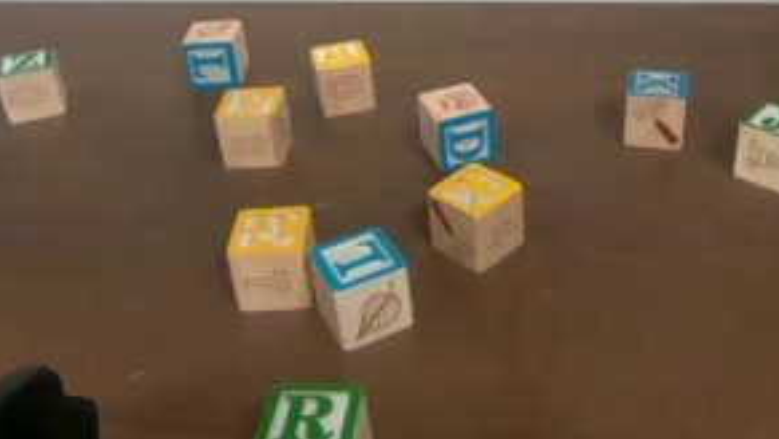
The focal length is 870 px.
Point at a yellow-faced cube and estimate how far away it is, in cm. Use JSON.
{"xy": [475, 202], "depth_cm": 36.8}
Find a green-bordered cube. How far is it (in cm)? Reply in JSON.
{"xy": [314, 426], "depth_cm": 26.6}
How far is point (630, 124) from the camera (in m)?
0.458
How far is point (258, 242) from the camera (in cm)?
34.7
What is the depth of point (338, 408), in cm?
27.2
